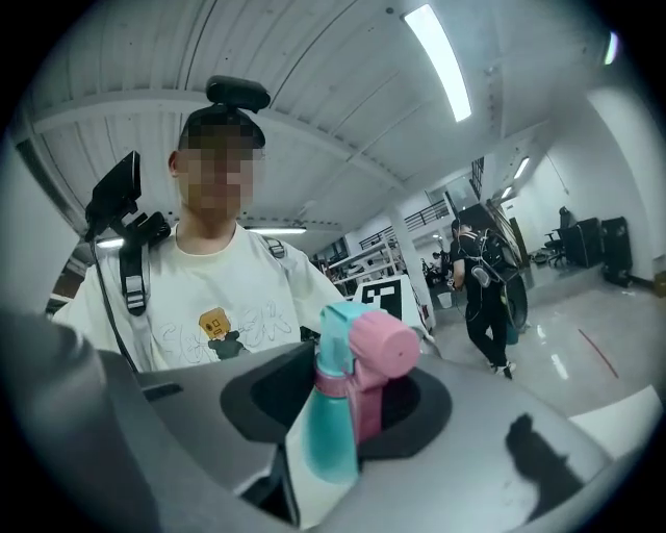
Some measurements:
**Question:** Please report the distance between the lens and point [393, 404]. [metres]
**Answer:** 0.07

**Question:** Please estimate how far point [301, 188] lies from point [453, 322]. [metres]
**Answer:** 3.43

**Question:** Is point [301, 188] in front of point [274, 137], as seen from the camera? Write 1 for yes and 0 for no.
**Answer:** 0

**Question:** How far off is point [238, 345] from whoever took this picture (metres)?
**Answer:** 0.22

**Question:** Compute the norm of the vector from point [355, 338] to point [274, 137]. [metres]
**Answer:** 2.04

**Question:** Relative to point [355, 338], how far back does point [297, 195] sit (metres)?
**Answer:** 2.38

